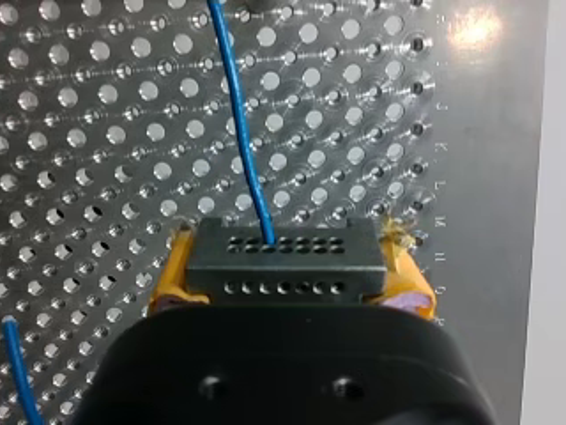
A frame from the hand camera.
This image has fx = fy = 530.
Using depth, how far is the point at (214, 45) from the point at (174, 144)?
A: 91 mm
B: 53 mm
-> B: 53 mm
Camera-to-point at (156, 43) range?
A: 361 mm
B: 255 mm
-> B: 255 mm
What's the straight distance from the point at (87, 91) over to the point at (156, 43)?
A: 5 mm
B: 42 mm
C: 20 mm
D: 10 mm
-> B: 42 mm
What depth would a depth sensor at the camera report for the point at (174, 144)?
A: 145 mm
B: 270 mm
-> B: 270 mm
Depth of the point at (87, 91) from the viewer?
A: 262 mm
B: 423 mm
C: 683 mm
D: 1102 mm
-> A: 262 mm
